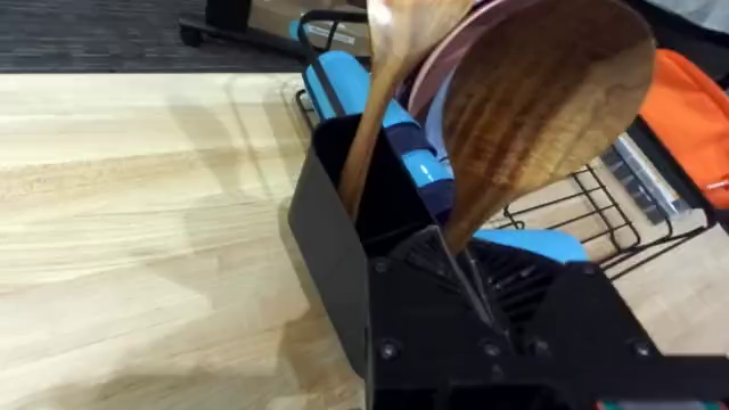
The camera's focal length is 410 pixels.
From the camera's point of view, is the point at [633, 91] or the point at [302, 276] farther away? the point at [302, 276]
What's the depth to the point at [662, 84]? 54.9 centimetres
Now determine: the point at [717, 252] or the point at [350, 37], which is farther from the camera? the point at [350, 37]
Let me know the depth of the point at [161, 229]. 30.9 centimetres
